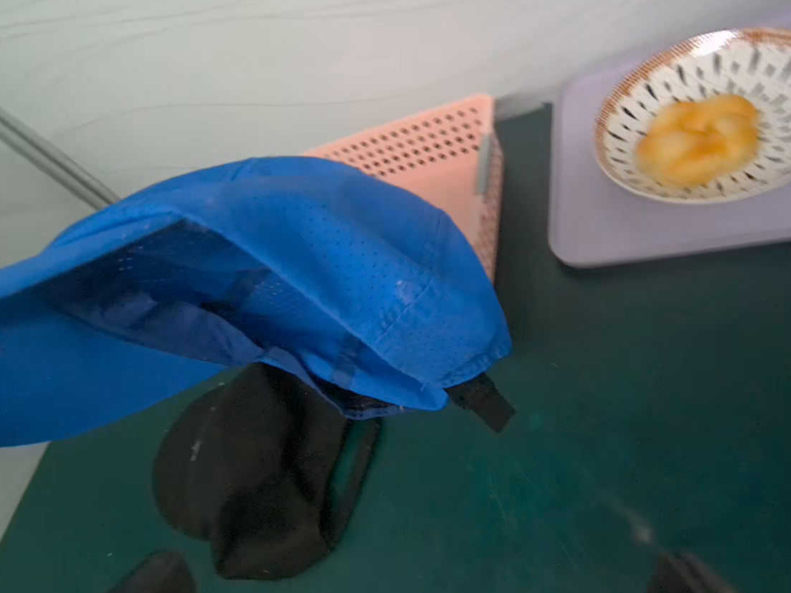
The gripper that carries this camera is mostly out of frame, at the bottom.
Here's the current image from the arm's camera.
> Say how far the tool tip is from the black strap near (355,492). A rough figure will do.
Looks like 372 mm.
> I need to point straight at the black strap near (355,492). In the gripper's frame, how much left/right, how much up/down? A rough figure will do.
Move the gripper 56 mm to the left and 255 mm down.
